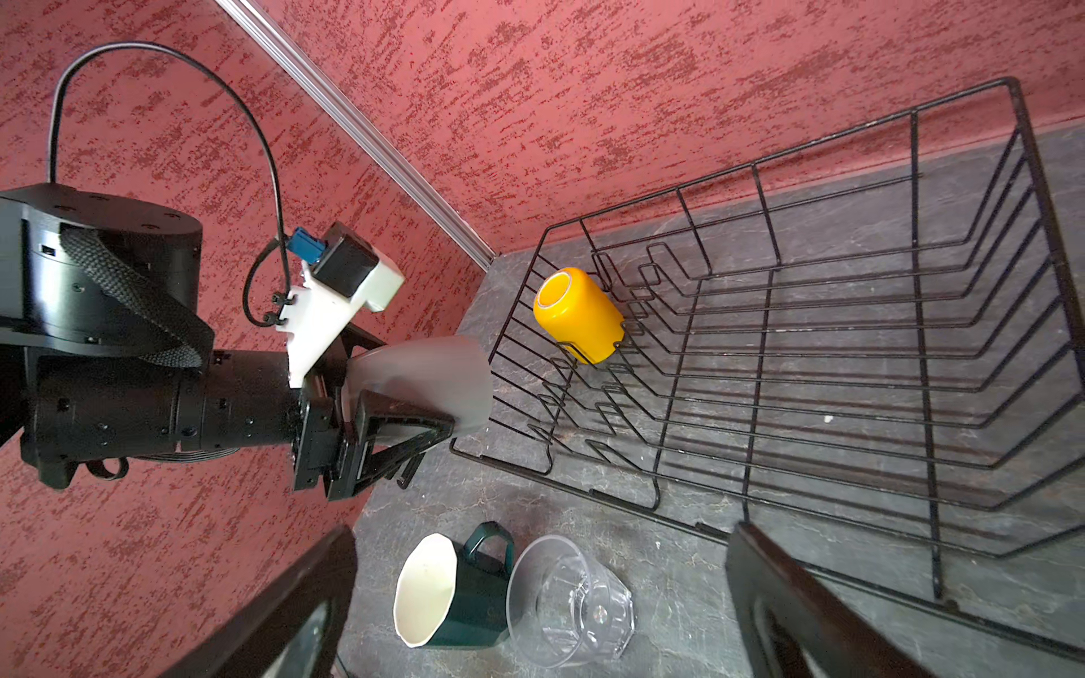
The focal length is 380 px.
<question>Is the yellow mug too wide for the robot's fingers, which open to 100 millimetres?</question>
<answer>No.</answer>
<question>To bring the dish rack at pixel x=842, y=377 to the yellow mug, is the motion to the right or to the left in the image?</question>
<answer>Left.</answer>
